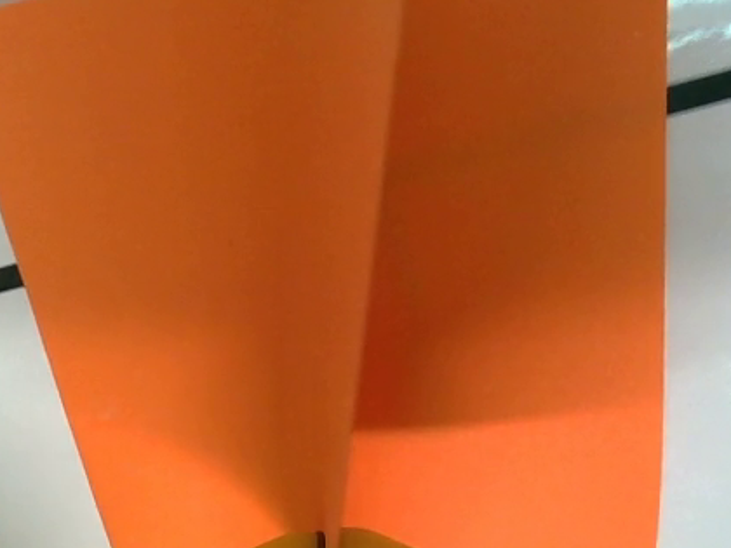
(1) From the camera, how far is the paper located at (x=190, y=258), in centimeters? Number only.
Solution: 9.9
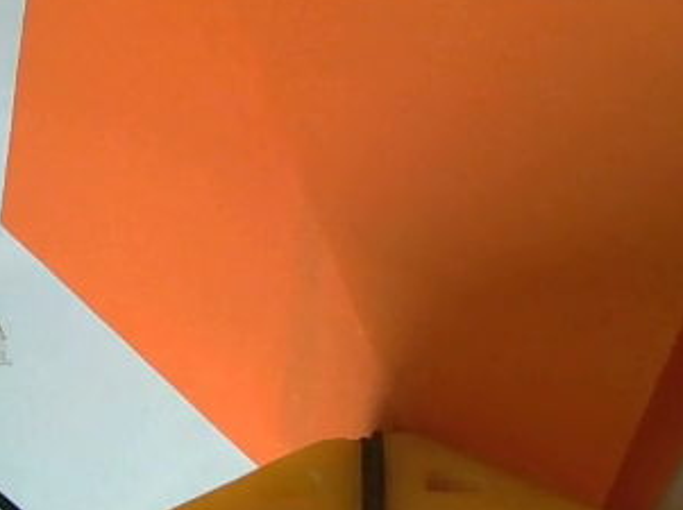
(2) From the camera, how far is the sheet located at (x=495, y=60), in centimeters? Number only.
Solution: 7.5
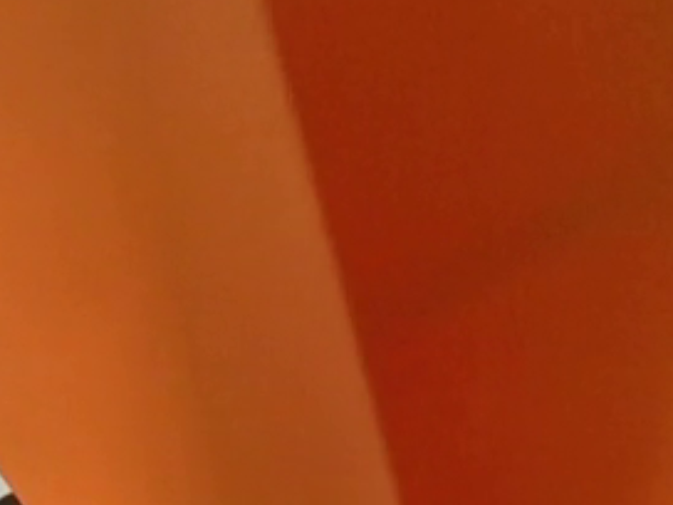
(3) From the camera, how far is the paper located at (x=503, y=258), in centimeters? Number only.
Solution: 9.1
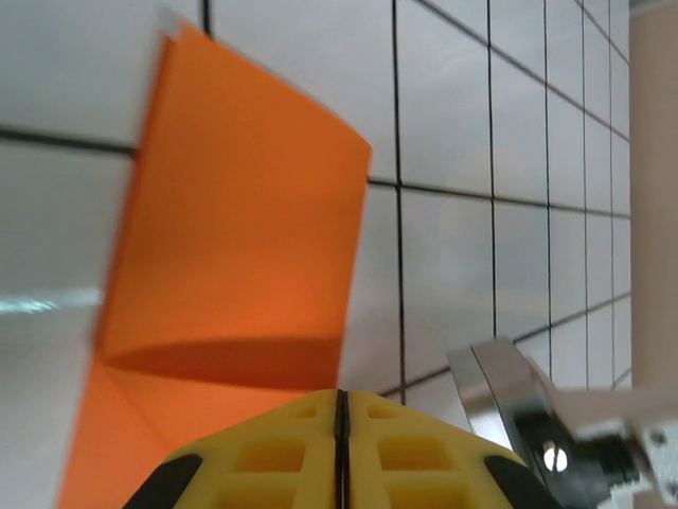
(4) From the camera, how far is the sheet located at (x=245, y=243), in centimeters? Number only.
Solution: 14.7
